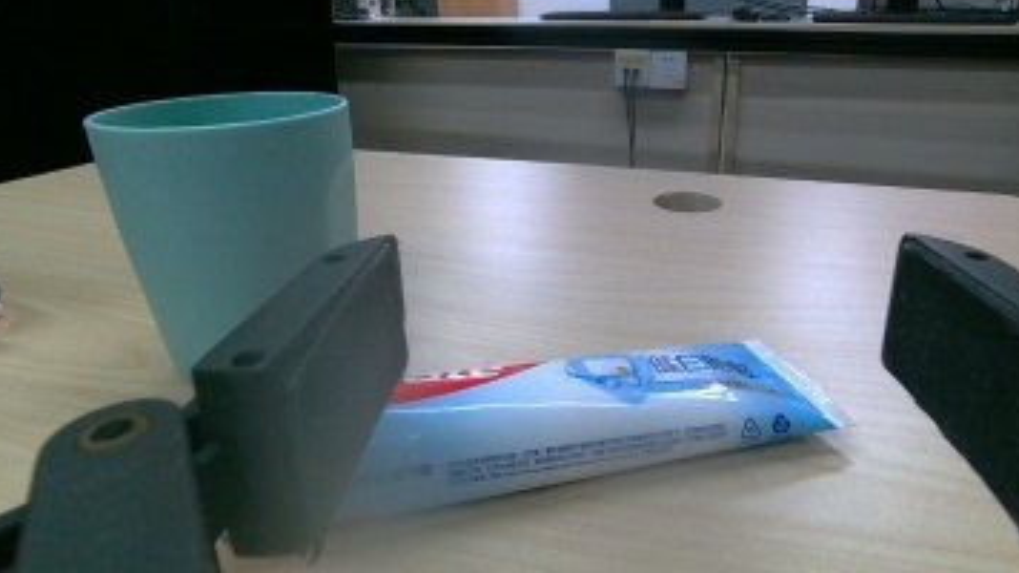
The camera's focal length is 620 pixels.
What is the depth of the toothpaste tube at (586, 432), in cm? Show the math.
Physical size ~ 3.5 cm
Edges: (574, 360), (594, 473)
Apparent size = sqrt((594 - 574)**2 + (473 - 360)**2) = 115 px
Depth = focal length * physical size / apparent size = 620 * 3.5 / 115 = 18.9 cm
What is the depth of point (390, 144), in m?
1.702
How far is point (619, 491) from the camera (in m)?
0.185
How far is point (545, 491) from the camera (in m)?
0.185
